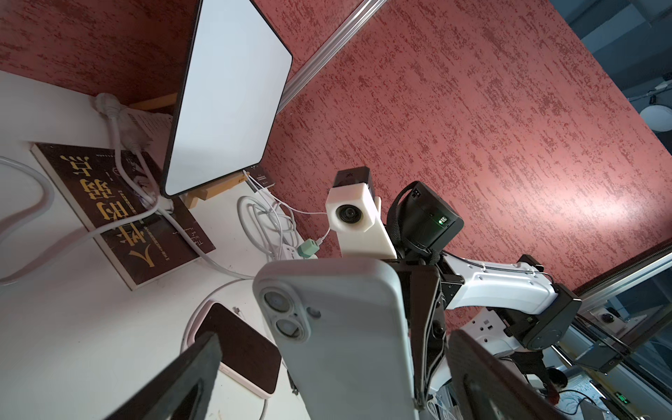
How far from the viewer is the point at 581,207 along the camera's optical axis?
0.67 m

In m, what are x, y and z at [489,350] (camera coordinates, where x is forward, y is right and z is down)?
(0.417, 0.277, 0.236)

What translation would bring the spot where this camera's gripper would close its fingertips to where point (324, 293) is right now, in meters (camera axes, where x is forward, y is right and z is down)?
(0.011, -0.004, -0.015)

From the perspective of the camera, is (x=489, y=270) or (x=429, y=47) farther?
(x=429, y=47)

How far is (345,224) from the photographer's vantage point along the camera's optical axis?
0.630 feet

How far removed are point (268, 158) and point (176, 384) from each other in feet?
2.74

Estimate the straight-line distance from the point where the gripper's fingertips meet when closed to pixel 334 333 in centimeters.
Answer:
2.3

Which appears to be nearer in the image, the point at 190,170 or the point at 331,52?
the point at 190,170

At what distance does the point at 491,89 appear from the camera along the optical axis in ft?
2.23

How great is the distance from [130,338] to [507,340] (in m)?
0.55

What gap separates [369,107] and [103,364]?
30.27 inches

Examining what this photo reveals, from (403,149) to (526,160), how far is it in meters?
0.35

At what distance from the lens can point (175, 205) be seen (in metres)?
0.41

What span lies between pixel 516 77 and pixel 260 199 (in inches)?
31.55

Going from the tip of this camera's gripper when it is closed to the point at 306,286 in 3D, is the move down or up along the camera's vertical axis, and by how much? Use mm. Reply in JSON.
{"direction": "up", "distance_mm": 17}

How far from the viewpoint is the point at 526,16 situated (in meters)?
0.64

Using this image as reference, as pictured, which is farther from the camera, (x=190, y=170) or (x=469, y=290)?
(x=190, y=170)

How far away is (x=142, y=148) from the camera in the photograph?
0.42 meters

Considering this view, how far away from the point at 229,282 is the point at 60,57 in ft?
1.34

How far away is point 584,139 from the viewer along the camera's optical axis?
2.125ft

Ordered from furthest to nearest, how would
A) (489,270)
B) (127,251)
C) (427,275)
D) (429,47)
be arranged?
(429,47), (489,270), (127,251), (427,275)

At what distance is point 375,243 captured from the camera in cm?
20.7

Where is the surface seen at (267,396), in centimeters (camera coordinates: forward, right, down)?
(34.7, -9.7, 25.9)

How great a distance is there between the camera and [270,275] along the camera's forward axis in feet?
0.37

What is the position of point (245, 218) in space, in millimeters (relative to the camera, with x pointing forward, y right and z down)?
(579, -215, 22)

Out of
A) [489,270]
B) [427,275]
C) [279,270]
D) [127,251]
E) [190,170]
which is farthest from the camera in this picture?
[190,170]

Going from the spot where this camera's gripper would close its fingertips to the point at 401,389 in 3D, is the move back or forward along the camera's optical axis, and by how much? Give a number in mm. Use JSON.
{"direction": "forward", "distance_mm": 29}
